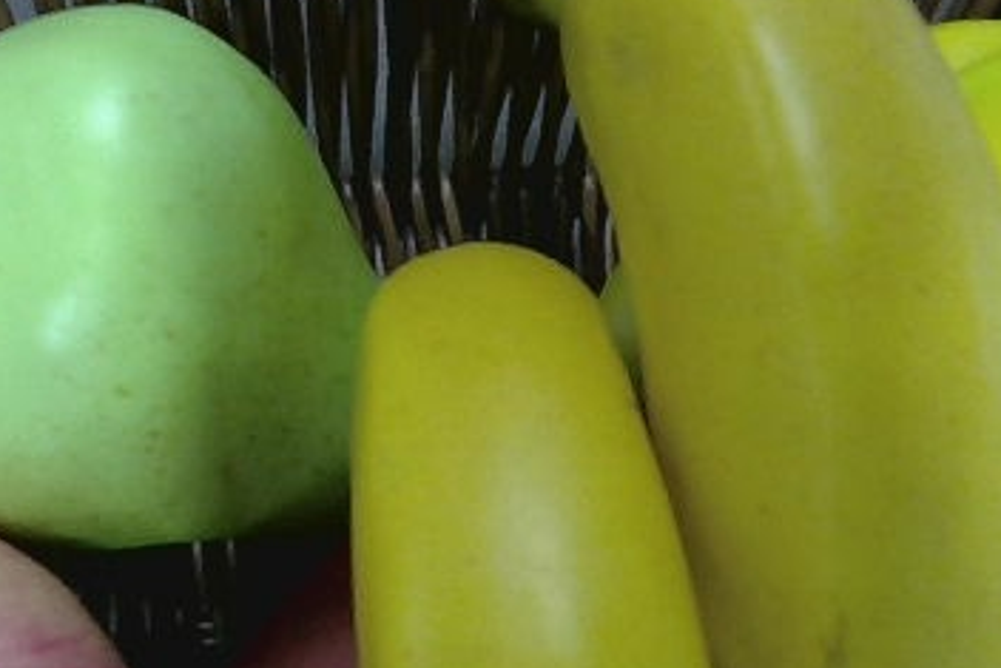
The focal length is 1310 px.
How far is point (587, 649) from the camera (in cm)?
12.9
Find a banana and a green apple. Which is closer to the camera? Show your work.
Banana: pixel (828, 282), depth ≈ 12.9 cm
Green apple: pixel (115, 353), depth ≈ 16.6 cm
Depths: 12.9 < 16.6
Closer: banana
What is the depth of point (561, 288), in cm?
15.8
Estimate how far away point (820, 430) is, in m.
0.130
